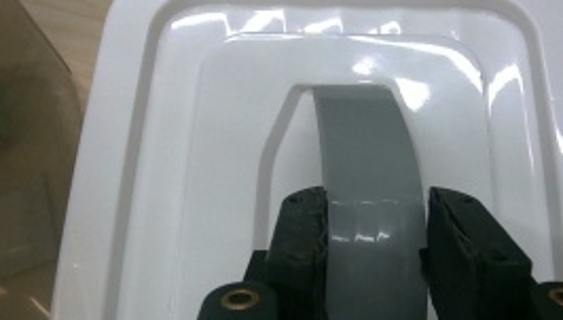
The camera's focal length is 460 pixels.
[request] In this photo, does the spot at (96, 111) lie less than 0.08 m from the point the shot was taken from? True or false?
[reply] False.
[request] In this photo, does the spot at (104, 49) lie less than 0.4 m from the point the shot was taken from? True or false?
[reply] True.
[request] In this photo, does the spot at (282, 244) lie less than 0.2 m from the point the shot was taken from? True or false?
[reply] True.
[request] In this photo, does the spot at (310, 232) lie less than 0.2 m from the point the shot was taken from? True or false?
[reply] True.
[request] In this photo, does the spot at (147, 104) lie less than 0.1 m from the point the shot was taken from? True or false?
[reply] False.
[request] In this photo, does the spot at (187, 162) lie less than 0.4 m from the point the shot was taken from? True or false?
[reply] True.
